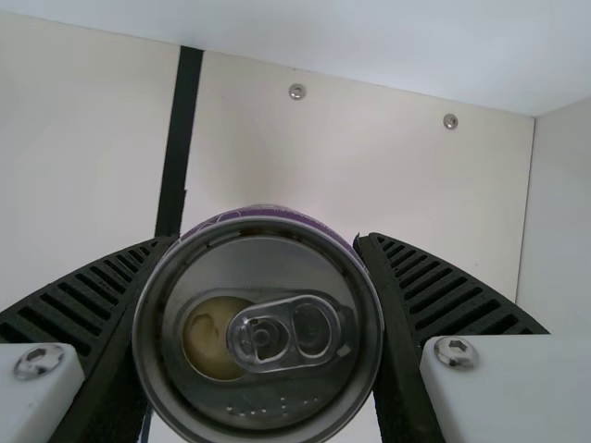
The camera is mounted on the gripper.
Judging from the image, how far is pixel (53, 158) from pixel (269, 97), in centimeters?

Roughly 17.3 cm

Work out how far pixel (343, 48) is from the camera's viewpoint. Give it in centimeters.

Roughly 26.6 cm

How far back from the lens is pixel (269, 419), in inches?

Roughly 3.1 in

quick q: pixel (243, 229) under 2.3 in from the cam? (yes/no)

No

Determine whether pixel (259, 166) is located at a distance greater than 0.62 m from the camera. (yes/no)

No

